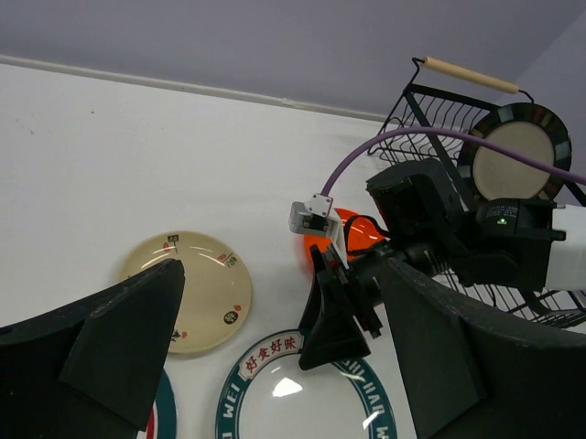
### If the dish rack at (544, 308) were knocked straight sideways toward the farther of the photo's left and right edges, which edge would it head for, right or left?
Left.

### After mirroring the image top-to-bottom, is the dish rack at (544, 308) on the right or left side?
Right.

